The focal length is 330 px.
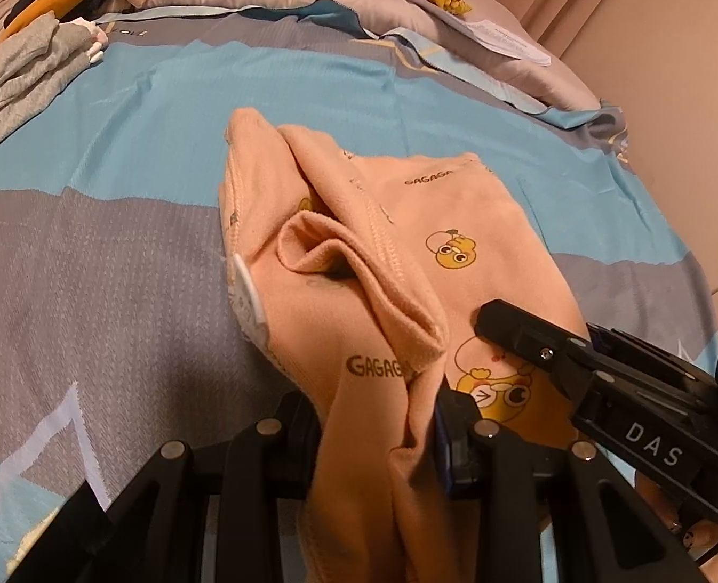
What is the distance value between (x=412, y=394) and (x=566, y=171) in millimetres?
418

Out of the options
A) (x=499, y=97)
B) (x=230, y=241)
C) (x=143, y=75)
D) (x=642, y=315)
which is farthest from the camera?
(x=499, y=97)

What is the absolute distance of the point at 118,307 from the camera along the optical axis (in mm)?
128

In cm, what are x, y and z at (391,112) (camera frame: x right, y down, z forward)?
(2.8, -16.9, 27.5)

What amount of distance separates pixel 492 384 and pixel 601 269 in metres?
0.249

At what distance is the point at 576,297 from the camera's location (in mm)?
236

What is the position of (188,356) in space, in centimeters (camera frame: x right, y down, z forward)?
(-7.7, 2.9, 13.1)

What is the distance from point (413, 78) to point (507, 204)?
25.7cm

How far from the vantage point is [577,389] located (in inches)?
3.34

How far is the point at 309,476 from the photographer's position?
0.070 meters

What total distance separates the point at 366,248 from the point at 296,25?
0.399m

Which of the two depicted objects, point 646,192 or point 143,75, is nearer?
point 143,75

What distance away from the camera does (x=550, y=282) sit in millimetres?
139

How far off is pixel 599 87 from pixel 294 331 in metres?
1.594

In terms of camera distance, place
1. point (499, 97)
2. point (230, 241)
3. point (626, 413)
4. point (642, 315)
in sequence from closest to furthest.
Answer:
1. point (626, 413)
2. point (230, 241)
3. point (642, 315)
4. point (499, 97)

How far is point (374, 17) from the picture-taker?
358 mm

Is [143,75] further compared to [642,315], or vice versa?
[642,315]

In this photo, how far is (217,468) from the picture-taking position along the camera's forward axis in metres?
0.067

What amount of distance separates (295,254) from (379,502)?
78 millimetres

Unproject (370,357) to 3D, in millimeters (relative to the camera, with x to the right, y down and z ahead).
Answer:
(3, 18, 88)

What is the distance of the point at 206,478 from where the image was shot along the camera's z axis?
65mm

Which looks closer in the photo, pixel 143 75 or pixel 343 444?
pixel 343 444

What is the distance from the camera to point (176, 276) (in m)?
0.145
